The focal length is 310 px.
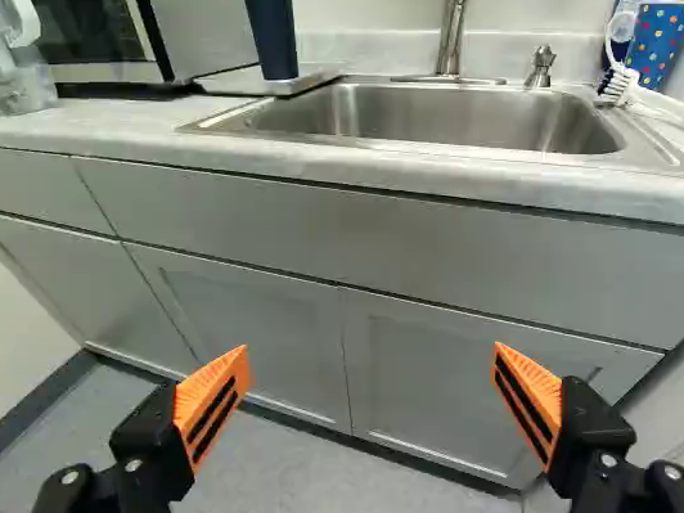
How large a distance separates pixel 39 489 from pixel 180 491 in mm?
1164

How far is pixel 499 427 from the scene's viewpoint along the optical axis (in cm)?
56.2

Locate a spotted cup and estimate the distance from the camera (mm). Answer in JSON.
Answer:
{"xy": [658, 44], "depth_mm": 489}

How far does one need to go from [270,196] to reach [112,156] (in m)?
0.26

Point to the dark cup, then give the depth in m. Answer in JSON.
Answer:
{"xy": [271, 28], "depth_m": 0.598}

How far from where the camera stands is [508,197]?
30.8 centimetres

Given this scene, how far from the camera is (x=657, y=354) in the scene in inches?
13.39

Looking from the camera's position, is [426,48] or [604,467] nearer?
[604,467]

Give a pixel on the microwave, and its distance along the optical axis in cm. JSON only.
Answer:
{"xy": [208, 23], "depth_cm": 69.5}

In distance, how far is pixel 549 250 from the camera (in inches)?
12.63

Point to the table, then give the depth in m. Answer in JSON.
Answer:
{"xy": [100, 126], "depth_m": 0.510}

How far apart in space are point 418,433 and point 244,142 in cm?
69.7

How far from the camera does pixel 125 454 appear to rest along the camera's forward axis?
0.334 ft

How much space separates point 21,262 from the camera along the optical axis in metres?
0.88

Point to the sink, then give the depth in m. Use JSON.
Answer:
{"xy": [435, 112], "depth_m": 0.712}

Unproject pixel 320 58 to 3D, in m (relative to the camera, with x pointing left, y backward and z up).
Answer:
(0.053, -0.870, 0.523)

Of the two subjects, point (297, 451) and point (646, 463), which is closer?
point (646, 463)

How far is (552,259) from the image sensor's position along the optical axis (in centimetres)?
32.5

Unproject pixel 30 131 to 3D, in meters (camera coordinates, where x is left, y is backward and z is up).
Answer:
(0.510, -0.550, 0.203)

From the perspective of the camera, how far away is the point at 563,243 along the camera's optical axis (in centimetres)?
31.1

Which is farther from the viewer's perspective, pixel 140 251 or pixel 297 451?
pixel 297 451

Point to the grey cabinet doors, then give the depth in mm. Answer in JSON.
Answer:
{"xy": [253, 332], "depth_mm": 654}

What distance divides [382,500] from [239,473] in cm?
39.2
